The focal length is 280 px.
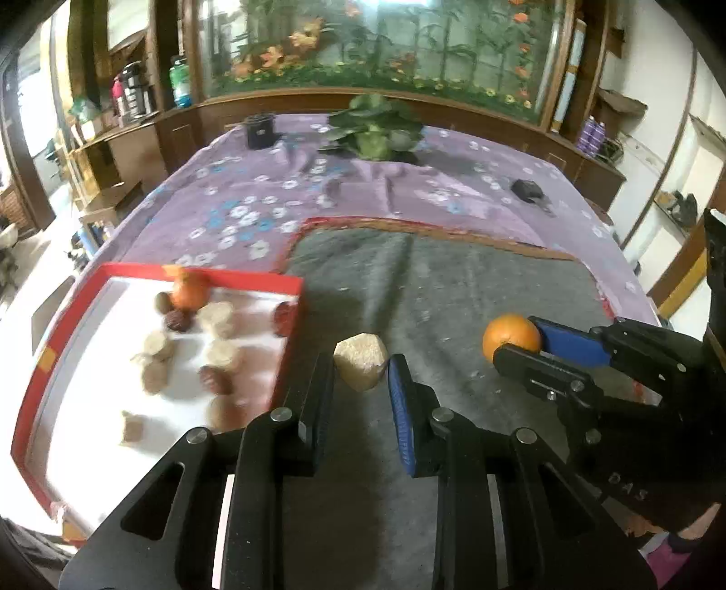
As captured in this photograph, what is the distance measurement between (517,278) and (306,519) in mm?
287

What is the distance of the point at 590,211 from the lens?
0.41 m

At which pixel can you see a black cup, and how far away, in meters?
(260, 130), 0.426 meters

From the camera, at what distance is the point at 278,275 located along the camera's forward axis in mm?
206

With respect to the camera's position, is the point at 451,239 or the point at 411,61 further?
the point at 411,61

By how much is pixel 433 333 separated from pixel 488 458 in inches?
6.22

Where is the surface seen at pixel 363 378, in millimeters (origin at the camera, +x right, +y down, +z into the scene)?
(2, 35, 117)

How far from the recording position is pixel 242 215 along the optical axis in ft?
1.03

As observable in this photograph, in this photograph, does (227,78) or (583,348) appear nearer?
(583,348)

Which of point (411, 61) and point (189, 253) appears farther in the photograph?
point (411, 61)

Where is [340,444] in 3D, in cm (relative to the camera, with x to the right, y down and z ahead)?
(-1.2, 9.3, 15.9)

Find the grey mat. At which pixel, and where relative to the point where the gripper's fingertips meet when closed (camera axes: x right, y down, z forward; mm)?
[453, 282], offset (89, -50, 124)

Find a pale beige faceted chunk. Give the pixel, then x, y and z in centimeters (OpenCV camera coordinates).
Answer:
[362,363], at (0.1, 2.8, 11.7)

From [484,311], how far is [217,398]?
0.734ft

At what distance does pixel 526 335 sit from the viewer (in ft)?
0.49

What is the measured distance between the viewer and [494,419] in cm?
17.1

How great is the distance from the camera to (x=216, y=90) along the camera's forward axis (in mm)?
951

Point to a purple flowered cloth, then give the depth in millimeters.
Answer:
(236,204), 327 millimeters

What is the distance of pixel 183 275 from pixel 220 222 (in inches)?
5.27

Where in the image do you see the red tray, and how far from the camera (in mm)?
(292, 283), 208 mm

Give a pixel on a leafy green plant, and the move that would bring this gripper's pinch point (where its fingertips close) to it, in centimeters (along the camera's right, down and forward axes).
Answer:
(372,132), offset (2.0, -29.0, 24.7)

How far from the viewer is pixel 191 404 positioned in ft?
0.51

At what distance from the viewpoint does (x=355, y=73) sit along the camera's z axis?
96.8cm
